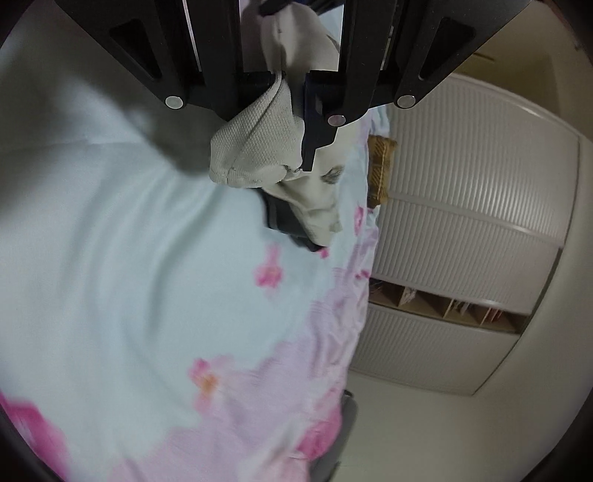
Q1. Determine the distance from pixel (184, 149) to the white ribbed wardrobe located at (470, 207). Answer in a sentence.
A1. The distance from pixel (184, 149) to the white ribbed wardrobe located at (470, 207) is 168.8 cm.

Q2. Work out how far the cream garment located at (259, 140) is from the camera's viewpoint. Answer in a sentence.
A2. The photo places the cream garment located at (259, 140) at a depth of 7.8 cm.

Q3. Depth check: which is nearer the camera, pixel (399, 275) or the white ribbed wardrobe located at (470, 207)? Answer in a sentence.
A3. Comparing pixel (399, 275) and the white ribbed wardrobe located at (470, 207), the smaller distance from the camera belongs to the white ribbed wardrobe located at (470, 207).

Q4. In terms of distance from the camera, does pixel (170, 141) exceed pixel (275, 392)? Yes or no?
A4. no

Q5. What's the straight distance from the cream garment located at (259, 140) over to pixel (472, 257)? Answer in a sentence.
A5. The direct distance between the cream garment located at (259, 140) and pixel (472, 257) works out to 181.2 cm.

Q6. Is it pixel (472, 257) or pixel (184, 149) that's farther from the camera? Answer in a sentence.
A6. Given pixel (472, 257) and pixel (184, 149), the farther one from the lens is pixel (472, 257).

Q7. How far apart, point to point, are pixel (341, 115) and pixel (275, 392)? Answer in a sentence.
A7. The real-world distance between pixel (341, 115) and pixel (275, 392) is approximately 24.8 cm.

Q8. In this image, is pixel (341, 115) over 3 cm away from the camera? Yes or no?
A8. yes

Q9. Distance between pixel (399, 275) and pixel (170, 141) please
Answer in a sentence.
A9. The distance separating pixel (399, 275) and pixel (170, 141) is roughly 179.8 cm.

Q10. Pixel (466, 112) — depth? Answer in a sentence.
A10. The z-distance from the camera to pixel (466, 112) is 105.6 cm.

